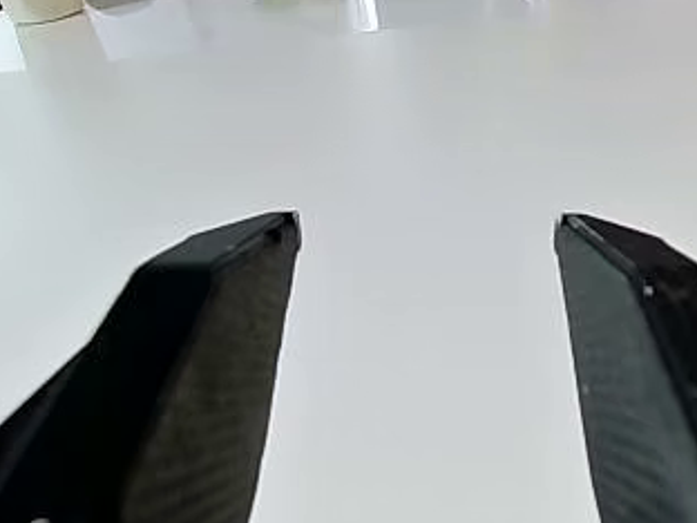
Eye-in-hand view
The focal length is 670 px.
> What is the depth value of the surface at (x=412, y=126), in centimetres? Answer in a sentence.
Measured from the camera, the surface at (x=412, y=126) is 38.2 cm away.
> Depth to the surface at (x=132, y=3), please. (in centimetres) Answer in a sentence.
Along the camera's viewing axis, the surface at (x=132, y=3) is 72.2 cm out.
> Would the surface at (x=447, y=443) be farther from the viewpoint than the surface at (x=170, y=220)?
No.
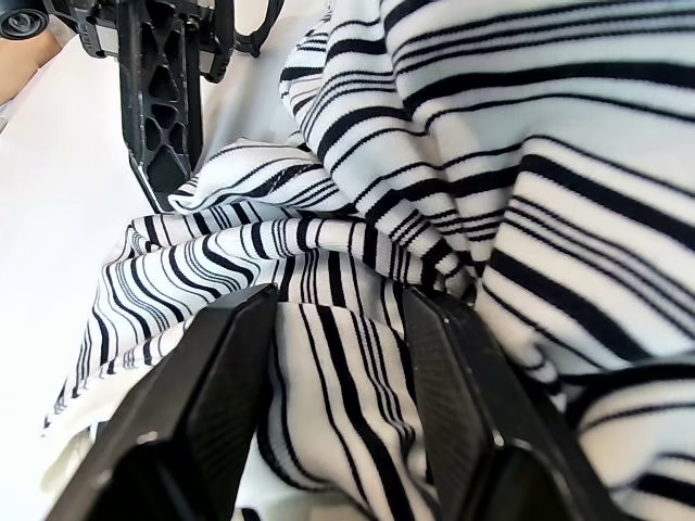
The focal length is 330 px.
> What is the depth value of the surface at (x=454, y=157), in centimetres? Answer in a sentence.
Measured from the camera, the surface at (x=454, y=157) is 7.2 cm away.
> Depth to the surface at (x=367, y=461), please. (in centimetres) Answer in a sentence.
Along the camera's viewing axis, the surface at (x=367, y=461) is 7.5 cm out.
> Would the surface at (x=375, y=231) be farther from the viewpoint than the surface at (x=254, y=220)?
No.
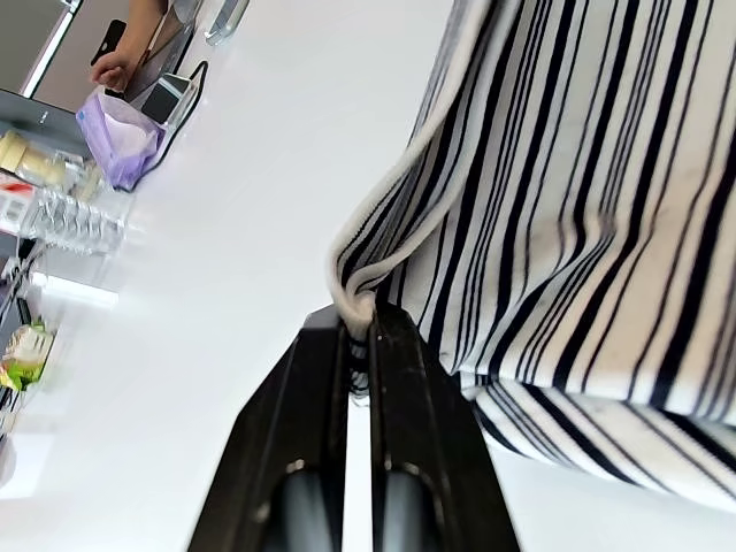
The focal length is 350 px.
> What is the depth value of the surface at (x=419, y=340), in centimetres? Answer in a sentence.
Measured from the camera, the surface at (x=419, y=340) is 7.2 cm away.
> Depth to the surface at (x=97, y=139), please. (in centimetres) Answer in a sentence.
Along the camera's viewing axis, the surface at (x=97, y=139) is 55.1 cm out.
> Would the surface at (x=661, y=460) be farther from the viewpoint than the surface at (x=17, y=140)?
No.
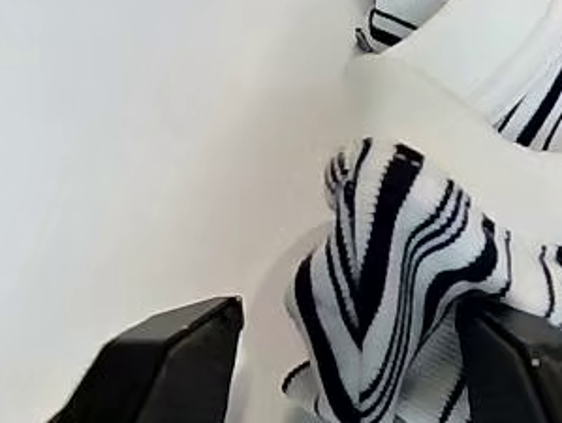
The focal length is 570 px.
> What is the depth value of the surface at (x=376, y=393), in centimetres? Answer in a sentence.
Measured from the camera, the surface at (x=376, y=393) is 8.8 cm away.
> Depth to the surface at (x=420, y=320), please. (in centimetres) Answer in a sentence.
Along the camera's viewing axis, the surface at (x=420, y=320) is 8.5 cm out.
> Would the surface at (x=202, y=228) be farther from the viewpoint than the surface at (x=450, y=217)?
Yes.
